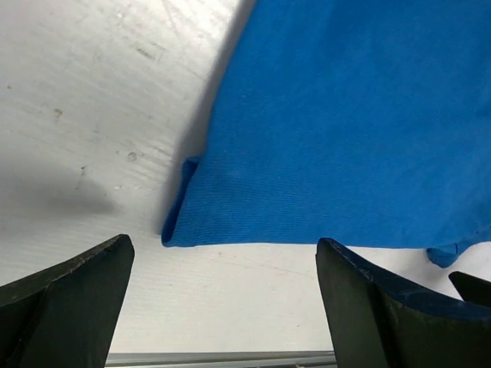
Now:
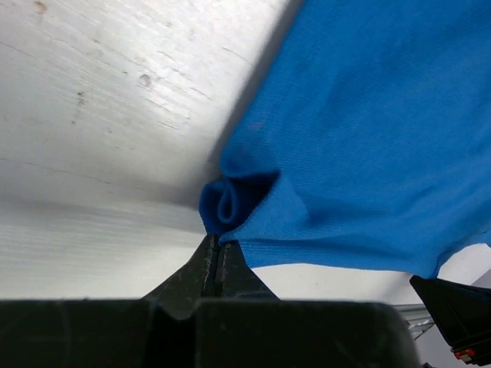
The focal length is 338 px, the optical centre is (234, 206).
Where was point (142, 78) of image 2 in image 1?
[130, 155]
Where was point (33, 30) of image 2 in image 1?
[52, 127]
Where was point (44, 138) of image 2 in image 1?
[54, 201]
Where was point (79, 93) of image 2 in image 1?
[82, 168]
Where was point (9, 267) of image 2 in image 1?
hidden
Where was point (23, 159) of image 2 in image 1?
[37, 217]
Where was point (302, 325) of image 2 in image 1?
on the gripper
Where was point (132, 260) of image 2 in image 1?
hidden
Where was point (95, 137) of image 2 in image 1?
[93, 199]
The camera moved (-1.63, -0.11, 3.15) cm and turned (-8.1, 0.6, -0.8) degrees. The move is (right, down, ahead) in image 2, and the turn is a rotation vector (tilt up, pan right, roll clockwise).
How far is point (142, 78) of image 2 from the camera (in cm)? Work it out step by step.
Same point in image 1: (130, 155)
Lens distortion: small
With the camera's turn undone = (130, 155) rotated by (8.1, -0.6, 0.8) degrees = (124, 103)
Disparity in y = 103 - 78 = 25 px
Pixels from centre = 103 - 206 = -103 px
Depth = (focal length * move down - pixels from centre * move ahead) / disparity = (338 * (-0.11) - (-103) * 3.15) / 25 = (-37.18 - (-324.45)) / 25 = 287.27 / 25 = 11.5 cm
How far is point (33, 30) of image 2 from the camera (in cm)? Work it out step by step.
Same point in image 1: (52, 127)
Lens distortion: small
With the camera's turn undone = (52, 127) rotated by (8.1, -0.6, 0.8) degrees = (40, 71)
Disparity in y = 71 - 30 = 41 px
Pixels from centre = 71 - 206 = -135 px
Depth = (focal length * move down - pixels from centre * move ahead) / disparity = (338 * (-0.11) - (-135) * 3.15) / 41 = (-37.18 - (-425.25)) / 41 = 388.07 / 41 = 9.5 cm
